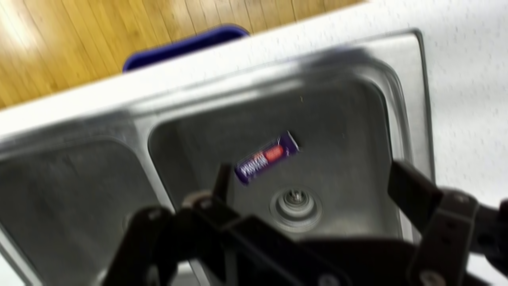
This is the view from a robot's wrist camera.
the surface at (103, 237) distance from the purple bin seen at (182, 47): 53 cm.
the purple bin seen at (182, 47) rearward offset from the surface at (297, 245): 67 cm.
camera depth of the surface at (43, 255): 66 cm.
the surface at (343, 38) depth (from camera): 35 cm.
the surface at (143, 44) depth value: 127 cm.
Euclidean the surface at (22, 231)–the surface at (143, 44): 89 cm.
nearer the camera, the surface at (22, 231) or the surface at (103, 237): The surface at (22, 231).
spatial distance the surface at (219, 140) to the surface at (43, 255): 49 cm.
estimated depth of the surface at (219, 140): 57 cm.
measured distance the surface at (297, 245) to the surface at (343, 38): 32 cm.
